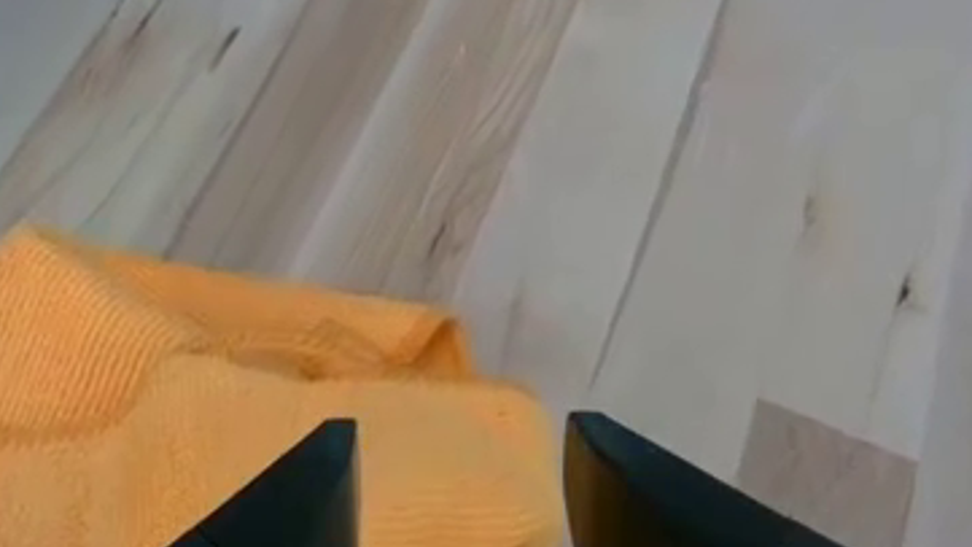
### Locate the crumpled orange towel with one point.
<47, 456>

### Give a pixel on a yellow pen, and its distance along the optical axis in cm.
Not in the image

